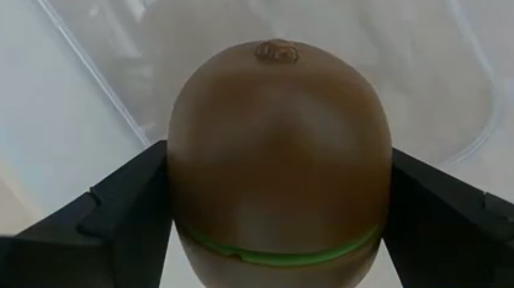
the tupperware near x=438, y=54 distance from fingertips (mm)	74
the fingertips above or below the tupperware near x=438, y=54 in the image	below
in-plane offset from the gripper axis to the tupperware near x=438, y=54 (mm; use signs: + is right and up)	59, 21
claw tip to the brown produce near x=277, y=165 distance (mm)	33
